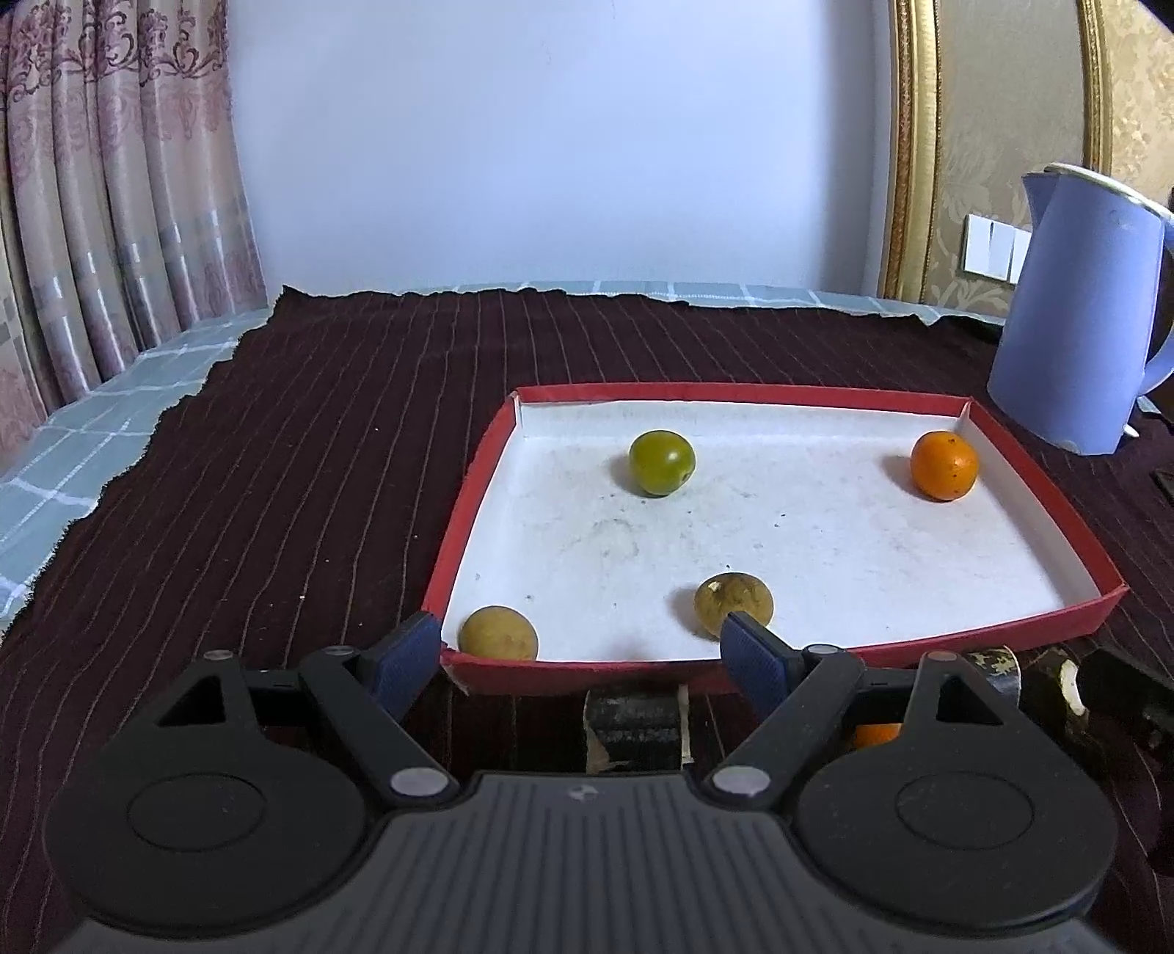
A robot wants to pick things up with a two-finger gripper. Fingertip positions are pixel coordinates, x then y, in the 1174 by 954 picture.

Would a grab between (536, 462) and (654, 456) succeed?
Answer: No

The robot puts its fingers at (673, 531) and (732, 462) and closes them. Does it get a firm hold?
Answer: No

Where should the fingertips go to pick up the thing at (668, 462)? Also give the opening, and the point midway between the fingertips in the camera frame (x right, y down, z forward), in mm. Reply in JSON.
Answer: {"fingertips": [[598, 483], [716, 468]], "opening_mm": 66, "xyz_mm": [40, -7, 293]}

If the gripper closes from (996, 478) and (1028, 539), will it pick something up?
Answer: No

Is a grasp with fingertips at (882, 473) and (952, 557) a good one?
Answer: No

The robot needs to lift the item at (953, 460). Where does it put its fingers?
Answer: [[897, 448], [958, 522]]

